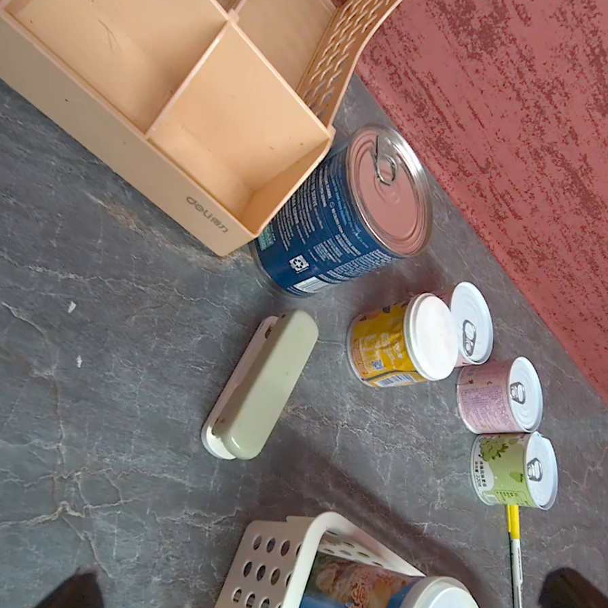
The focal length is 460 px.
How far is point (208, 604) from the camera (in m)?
0.282
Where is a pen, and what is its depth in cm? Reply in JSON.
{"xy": [513, 537], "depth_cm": 53.2}
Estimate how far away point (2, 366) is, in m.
0.233
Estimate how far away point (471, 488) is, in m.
0.503
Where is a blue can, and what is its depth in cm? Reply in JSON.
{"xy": [350, 223], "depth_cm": 28.2}
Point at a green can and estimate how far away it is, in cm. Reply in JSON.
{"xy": [513, 460], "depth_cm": 47.6}
